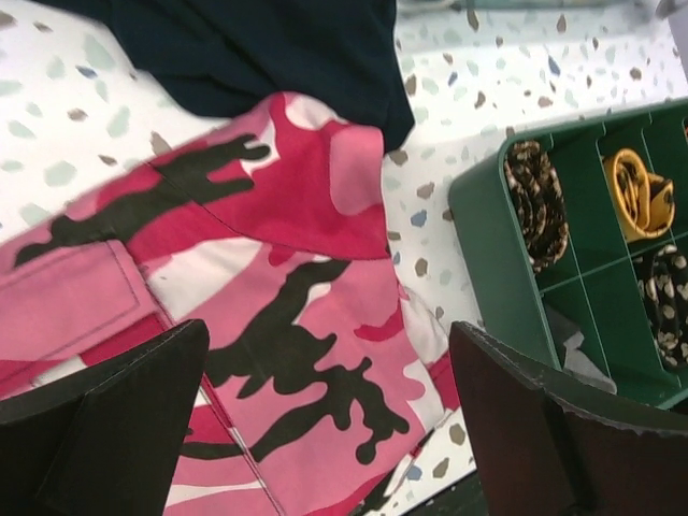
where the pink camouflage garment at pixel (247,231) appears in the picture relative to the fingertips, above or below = above
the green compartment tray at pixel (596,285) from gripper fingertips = 32.1 centimeters
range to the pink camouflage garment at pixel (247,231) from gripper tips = 14.8 centimeters
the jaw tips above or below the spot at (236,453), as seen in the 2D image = above
